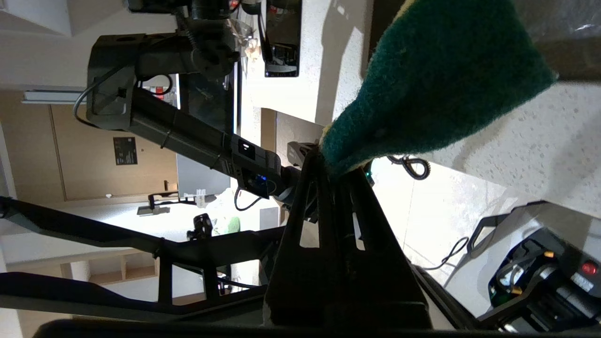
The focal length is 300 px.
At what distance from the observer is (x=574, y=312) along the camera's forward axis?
777 millimetres

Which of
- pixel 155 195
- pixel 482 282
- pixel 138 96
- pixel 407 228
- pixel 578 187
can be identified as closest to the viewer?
pixel 578 187

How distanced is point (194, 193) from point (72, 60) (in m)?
0.934

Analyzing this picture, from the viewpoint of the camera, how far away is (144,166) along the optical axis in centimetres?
327.4

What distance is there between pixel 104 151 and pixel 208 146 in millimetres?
3131

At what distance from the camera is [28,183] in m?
2.920

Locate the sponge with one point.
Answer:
[436,80]

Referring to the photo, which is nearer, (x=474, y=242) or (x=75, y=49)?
(x=474, y=242)

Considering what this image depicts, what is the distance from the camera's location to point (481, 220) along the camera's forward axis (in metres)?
1.033

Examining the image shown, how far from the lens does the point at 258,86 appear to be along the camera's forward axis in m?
1.174

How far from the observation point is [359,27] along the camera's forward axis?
511mm

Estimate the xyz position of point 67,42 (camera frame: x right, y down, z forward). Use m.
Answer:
(-1.167, -0.637, 1.505)

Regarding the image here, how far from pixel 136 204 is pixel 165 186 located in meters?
0.352

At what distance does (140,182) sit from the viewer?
3316 millimetres

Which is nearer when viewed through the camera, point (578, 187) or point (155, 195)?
point (578, 187)

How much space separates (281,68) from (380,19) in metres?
0.447

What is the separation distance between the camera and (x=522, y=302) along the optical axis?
0.836 meters

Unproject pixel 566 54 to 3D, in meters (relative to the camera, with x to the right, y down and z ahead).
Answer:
(0.217, -0.094, 0.246)
